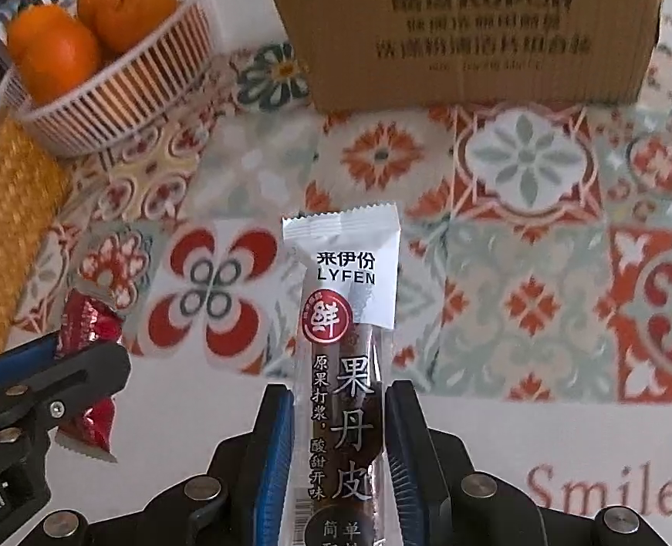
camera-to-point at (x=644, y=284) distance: 8 in
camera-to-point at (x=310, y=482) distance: 4 in
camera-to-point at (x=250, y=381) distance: 10 in
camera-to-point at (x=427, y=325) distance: 9 in
